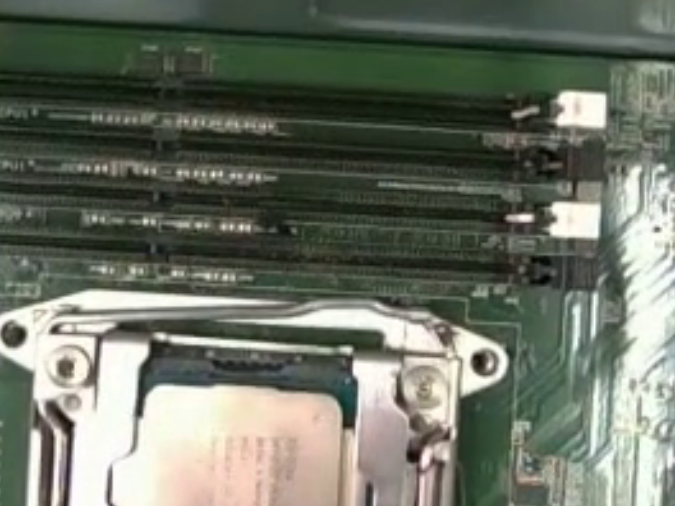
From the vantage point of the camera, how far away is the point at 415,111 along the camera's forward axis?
0.663 feet

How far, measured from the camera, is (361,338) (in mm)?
202

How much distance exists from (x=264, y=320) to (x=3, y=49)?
0.246 ft

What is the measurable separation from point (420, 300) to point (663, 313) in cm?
4.9

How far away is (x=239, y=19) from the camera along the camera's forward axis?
19.4cm

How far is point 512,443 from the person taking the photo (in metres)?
0.207

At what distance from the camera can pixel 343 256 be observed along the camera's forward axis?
0.202 meters

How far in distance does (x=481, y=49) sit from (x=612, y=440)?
8.3cm

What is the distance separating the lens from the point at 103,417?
0.641 ft

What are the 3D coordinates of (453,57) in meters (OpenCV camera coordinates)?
(0.023, -0.039, 0.203)

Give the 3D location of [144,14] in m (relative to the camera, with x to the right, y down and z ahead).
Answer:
(-0.038, -0.047, 0.198)

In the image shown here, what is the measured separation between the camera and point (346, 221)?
0.202 meters

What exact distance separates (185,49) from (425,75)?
0.159 ft

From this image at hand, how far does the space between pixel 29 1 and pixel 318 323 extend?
0.084 metres

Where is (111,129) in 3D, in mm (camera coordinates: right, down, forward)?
(-45, -25, 199)

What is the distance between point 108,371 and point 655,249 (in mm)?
112

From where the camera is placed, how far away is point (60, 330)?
19.9cm

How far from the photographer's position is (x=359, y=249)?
0.202 meters
